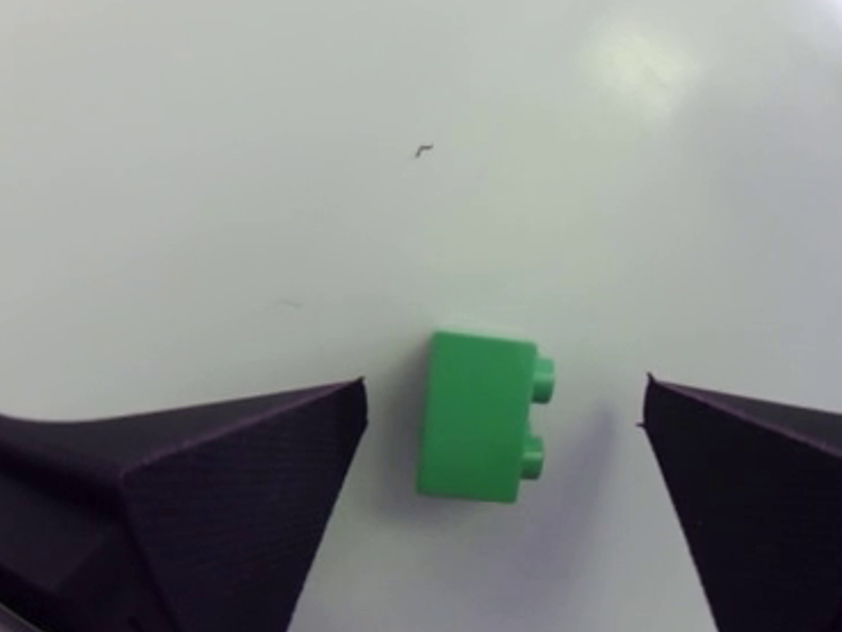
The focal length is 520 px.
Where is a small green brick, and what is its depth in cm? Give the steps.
Pixel: (475, 416)
Endpoints: (423, 411), (530, 423)
Size in pixels = √((530 − 423)² + (423 − 411)²) = 108 px
Actual size ≈ 2.0 cm
Distance = focal length × actual size ÷ size in pixels = 520 × 2.0 ÷ 108 = 9.6 cm
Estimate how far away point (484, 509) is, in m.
0.118
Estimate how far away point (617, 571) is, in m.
0.119
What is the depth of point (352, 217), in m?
0.124
